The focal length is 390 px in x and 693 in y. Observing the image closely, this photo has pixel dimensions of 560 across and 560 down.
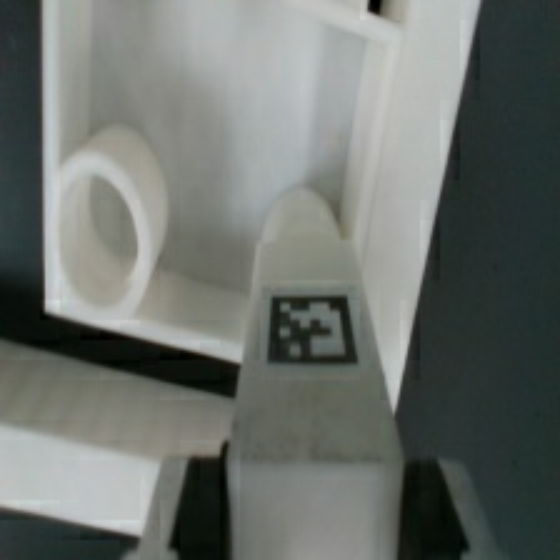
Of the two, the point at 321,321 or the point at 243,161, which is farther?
the point at 243,161

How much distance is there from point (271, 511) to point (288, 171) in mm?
95

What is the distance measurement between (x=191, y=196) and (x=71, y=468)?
7.1cm

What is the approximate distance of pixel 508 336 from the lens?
173 mm

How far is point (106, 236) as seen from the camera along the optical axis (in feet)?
0.500

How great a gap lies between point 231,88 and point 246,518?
0.098 meters

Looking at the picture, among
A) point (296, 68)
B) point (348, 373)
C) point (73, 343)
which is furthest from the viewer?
point (73, 343)

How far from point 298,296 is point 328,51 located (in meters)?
0.069

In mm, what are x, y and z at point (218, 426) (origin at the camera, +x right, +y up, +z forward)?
(-27, -35, 163)

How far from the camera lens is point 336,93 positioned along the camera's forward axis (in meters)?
0.145

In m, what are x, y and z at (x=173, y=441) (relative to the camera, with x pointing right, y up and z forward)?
(-0.043, -0.036, 0.153)

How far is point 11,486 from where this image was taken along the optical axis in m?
0.144

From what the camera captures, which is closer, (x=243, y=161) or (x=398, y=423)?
(x=243, y=161)

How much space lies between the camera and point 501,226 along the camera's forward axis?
6.35 inches

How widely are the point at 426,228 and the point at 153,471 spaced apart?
108 millimetres

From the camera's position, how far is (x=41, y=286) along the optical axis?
0.158 metres

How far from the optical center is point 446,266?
6.45 inches

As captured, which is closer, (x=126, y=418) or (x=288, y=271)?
(x=288, y=271)

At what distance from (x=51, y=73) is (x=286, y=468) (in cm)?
9.9

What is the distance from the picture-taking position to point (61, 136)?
0.123 metres

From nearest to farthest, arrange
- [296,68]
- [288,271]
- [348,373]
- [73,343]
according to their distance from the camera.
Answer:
[348,373]
[288,271]
[296,68]
[73,343]

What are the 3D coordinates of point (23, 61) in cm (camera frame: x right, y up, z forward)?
(-9.2, 4.3, 14.0)

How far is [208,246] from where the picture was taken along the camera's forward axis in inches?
6.14
